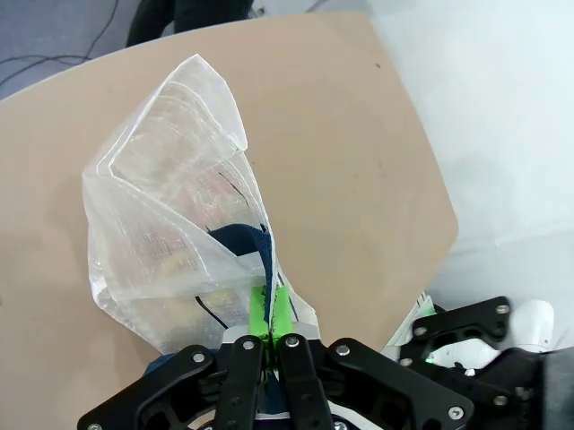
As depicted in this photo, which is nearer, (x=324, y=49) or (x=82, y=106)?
(x=82, y=106)

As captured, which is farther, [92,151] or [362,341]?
[362,341]

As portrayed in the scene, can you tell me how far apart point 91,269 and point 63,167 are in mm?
111

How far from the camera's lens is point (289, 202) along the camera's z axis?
1.452 feet

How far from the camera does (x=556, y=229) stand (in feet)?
3.286

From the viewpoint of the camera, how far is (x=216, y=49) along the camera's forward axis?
0.398m

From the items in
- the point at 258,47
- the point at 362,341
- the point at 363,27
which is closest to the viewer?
the point at 258,47

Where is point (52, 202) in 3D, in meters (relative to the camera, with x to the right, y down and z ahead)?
(-0.240, -0.017, 0.272)

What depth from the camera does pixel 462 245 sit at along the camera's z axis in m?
1.408

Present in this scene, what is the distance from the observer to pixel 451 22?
96.3 centimetres

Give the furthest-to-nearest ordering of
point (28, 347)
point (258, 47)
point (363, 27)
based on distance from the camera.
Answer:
1. point (363, 27)
2. point (258, 47)
3. point (28, 347)

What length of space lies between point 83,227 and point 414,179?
596 millimetres

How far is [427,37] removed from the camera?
3.513 ft

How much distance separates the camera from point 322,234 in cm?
47.2

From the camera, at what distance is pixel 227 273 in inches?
6.57

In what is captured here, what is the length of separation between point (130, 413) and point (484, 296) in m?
1.749

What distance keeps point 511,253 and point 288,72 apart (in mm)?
1310

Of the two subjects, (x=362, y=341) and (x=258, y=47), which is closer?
(x=258, y=47)

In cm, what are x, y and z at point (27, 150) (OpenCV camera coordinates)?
(-27.1, -7.3, 25.7)

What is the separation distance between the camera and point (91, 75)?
301 millimetres

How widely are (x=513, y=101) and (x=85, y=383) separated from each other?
1.377 metres

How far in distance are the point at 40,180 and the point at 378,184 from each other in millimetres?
510

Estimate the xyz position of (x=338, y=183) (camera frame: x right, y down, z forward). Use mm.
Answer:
(81, -57, 502)
